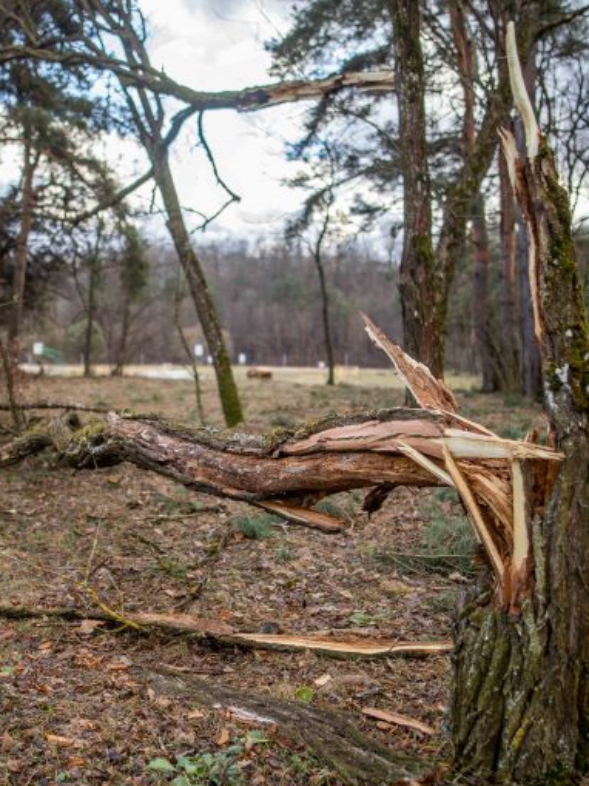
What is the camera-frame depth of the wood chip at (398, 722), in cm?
331.6
